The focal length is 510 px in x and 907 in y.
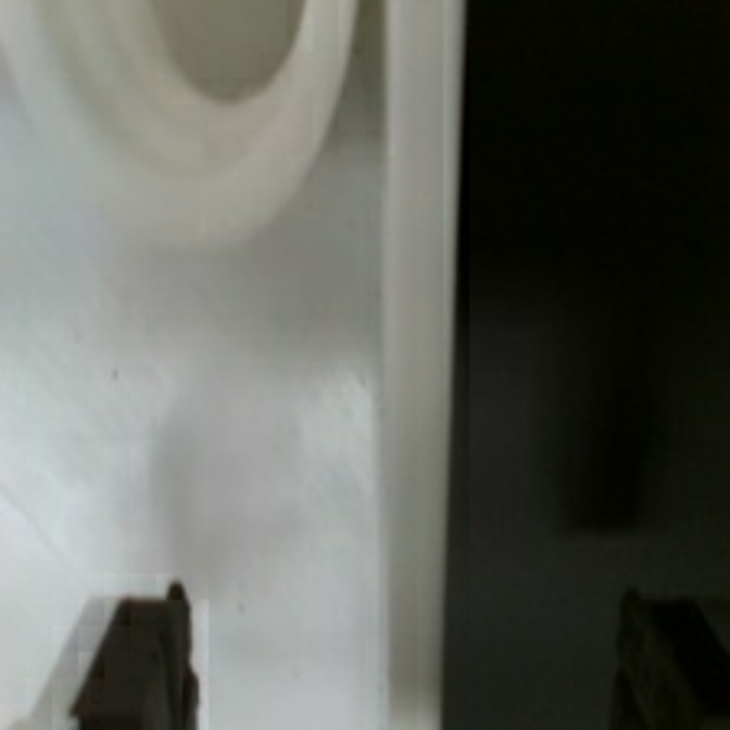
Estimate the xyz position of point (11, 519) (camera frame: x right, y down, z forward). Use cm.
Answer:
(-6.4, 1.6, 9.2)

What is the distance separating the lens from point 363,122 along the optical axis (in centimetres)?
7.8

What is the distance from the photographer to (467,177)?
8.1 centimetres

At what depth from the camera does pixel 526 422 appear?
0.090 metres

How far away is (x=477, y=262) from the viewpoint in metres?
0.084

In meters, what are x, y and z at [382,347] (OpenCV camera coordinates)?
(0.002, -0.001, 0.086)

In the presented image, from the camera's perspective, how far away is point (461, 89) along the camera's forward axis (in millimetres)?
78

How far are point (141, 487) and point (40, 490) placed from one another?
0.018 m

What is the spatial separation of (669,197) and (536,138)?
22mm

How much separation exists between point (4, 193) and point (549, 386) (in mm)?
89

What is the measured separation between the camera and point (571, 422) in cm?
9.0

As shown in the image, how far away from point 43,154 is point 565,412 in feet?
0.287

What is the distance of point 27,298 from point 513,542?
0.087 m

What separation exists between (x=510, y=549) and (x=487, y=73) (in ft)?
0.161

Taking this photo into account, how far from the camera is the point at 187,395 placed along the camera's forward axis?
0.088 m

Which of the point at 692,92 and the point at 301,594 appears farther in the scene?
the point at 301,594

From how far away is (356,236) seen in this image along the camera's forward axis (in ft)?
0.270

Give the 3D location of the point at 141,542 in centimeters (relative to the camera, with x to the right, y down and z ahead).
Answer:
(-4.2, 1.9, 9.4)

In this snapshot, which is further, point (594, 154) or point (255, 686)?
point (255, 686)

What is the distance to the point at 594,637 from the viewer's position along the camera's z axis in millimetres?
102
